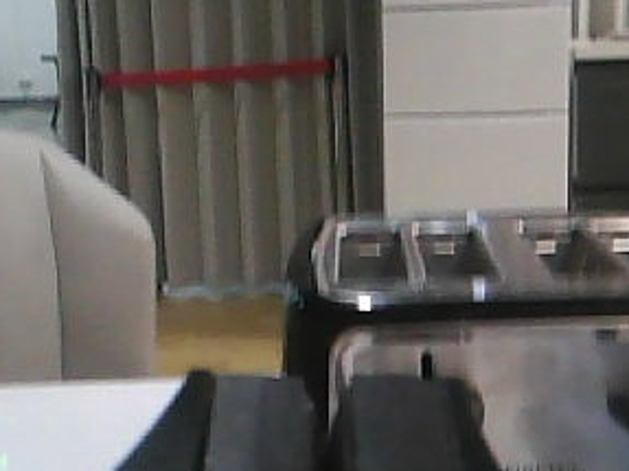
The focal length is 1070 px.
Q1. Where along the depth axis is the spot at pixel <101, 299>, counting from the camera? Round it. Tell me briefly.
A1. The depth of the spot at pixel <101, 299> is 166cm.

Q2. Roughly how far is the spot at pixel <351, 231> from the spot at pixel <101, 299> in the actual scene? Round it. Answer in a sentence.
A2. The straight-line distance between the spot at pixel <351, 231> and the spot at pixel <101, 299> is 102cm.

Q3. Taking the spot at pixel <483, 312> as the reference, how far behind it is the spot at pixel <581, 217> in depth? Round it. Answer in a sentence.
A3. The additional distance from the camera to the spot at pixel <581, 217>, beyond the spot at pixel <483, 312>, is 17cm.

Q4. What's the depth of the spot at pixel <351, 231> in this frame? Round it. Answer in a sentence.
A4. The camera is separated from the spot at pixel <351, 231> by 71cm.

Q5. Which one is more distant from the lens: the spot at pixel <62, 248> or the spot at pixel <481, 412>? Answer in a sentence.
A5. In terms of distance to the camera, between the spot at pixel <62, 248> and the spot at pixel <481, 412> the larger belongs to the spot at pixel <62, 248>.

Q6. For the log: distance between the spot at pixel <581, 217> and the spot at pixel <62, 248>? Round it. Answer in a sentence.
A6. Going straight from the spot at pixel <581, 217> to the spot at pixel <62, 248> covers 112cm.

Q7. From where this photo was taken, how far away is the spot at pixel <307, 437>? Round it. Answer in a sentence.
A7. The distance between the lens and the spot at pixel <307, 437> is 11cm.

